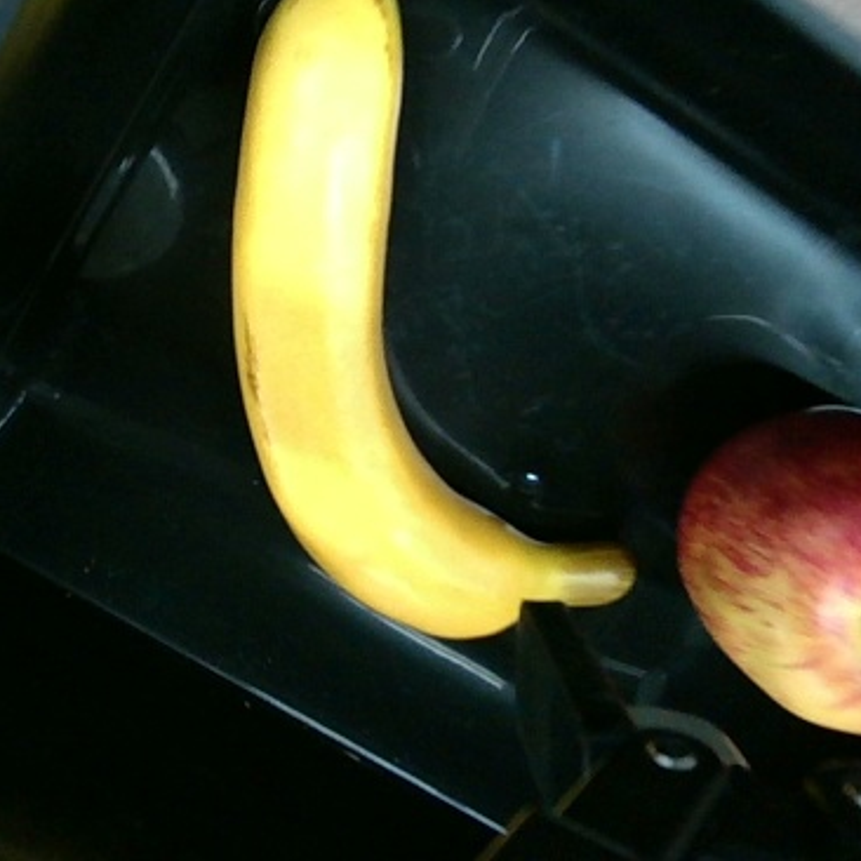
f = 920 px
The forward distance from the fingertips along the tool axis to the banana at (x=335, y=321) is 2 in.
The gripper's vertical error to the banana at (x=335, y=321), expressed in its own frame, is 2 in up.
